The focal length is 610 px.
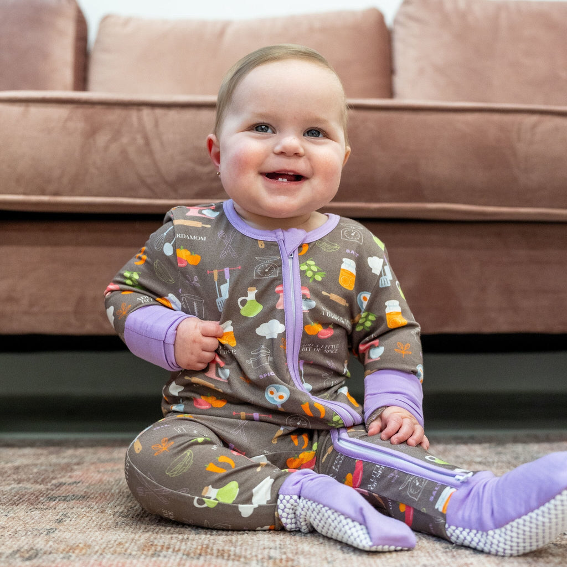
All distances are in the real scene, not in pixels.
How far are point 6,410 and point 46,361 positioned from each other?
18 cm

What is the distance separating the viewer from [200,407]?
73 centimetres

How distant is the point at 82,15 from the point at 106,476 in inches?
57.8

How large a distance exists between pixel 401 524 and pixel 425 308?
0.53 m

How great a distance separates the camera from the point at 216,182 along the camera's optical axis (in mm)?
988

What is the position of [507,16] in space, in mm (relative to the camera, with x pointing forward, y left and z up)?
(1695, -622, 742)

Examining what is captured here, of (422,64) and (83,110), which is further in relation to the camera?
(422,64)

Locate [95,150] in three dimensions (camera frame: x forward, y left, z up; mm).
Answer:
(979, 302, 213)

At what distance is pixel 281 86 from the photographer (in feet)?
2.38

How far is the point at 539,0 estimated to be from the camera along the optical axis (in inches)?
68.0

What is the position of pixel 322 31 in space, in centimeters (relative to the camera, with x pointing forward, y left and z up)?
(171, -11, 71)

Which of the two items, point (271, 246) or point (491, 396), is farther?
point (491, 396)

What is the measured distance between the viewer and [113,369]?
1384mm

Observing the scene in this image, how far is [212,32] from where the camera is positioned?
5.69 ft

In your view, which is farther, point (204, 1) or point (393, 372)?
point (204, 1)

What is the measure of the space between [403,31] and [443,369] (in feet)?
3.21

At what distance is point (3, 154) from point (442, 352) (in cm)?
100

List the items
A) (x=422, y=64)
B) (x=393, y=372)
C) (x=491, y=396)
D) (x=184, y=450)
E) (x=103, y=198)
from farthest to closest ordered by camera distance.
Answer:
1. (x=422, y=64)
2. (x=491, y=396)
3. (x=103, y=198)
4. (x=393, y=372)
5. (x=184, y=450)

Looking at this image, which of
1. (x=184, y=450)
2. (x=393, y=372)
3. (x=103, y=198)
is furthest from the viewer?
(x=103, y=198)

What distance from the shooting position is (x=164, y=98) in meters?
1.00

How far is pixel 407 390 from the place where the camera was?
2.42 feet

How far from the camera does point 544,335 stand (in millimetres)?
1307

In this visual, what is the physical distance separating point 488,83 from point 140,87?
0.95 meters
